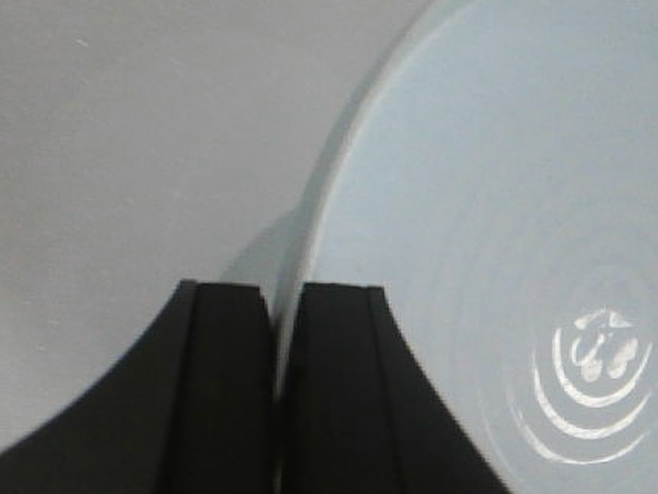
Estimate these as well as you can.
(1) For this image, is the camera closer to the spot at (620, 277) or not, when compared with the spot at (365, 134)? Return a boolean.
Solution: false
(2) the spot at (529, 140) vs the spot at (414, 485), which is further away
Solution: the spot at (529, 140)
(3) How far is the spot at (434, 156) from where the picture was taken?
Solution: ~0.144 m
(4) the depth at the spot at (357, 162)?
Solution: ~0.136 m
